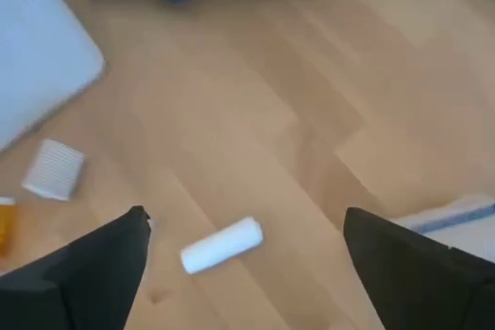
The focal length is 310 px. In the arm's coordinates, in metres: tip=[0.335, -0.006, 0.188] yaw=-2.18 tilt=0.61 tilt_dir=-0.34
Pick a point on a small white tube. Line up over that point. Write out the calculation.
Small white tube: at (221, 244)
Where the gripper would land: (272, 231)
Offset right in the picture ~ -0.047 m
Offset up in the picture ~ -0.012 m
Picture right, in the arm's axes = (cos(yaw), sin(yaw)) = (cos(-2.18), sin(-2.18)) = (-0.572, -0.820)
Picture up, in the arm's axes = (-sin(yaw), cos(yaw)) = (0.820, -0.572)
Move = offset right * picture right + offset up * picture up = -0.047 * (-0.572, -0.820) + (-0.012) * (0.820, -0.572) = (0.017, 0.045) m
Target = tip + move = (0.335, -0.006) + (0.017, 0.045) = (0.352, 0.039) m
Length of the move = sqrt(0.017**2 + 0.045**2) = 0.048 m
Already lined up (within 0.02 m)? 0.048 >= 0.02, so no
